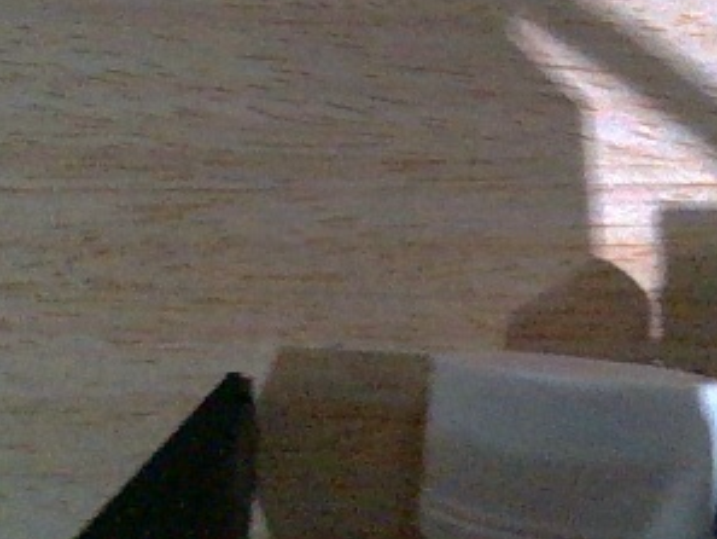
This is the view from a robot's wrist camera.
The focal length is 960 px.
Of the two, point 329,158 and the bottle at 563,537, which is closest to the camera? bottle at 563,537
